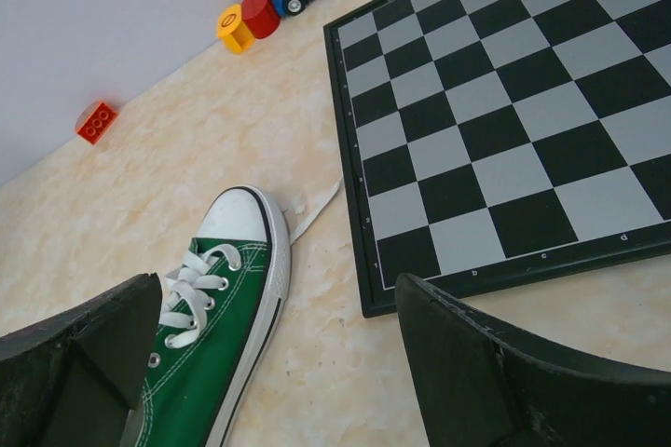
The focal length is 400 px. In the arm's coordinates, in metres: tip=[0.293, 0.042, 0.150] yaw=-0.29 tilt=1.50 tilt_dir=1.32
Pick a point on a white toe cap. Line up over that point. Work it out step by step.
White toe cap: at (234, 216)
Spot straight below the gripper: (395, 372)
Offset right in the image ≈ -0.094 m
Offset up in the image ≈ 0.124 m
Image right, in the arm's axes = (cos(yaw), sin(yaw)) = (cos(-0.29), sin(-0.29)) = (0.958, -0.286)
Image up, in the arm's axes = (-sin(yaw), cos(yaw)) = (0.286, 0.958)
Move = offset right × image right + offset up × image up = -0.094 × (0.958, -0.286) + 0.124 × (0.286, 0.958) = (-0.055, 0.146) m
New position = tip + move = (0.293, 0.042) + (-0.055, 0.146) = (0.238, 0.188) m
Length of the move = √((-0.055)² + 0.146²) = 0.156 m
Lined up before the move (within 0.02 m)? 0.156 ≥ 0.02, so no
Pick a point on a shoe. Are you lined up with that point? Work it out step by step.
Shoe: at (228, 283)
Spot straight below the gripper: (395, 372)
Offset right in the image ≈ -0.100 m
Offset up in the image ≈ 0.069 m
Image right, in the arm's axes = (cos(yaw), sin(yaw)) = (cos(-0.29), sin(-0.29)) = (0.958, -0.286)
Image up, in the arm's axes = (-sin(yaw), cos(yaw)) = (0.286, 0.958)
Move = offset right × image right + offset up × image up = -0.100 × (0.958, -0.286) + 0.069 × (0.286, 0.958) = (-0.076, 0.095) m
New position = tip + move = (0.293, 0.042) + (-0.076, 0.095) = (0.217, 0.137) m
Length of the move = √((-0.076)² + 0.095²) = 0.122 m
Lined up (within 0.02 m)? 0.122 ≥ 0.02, so no
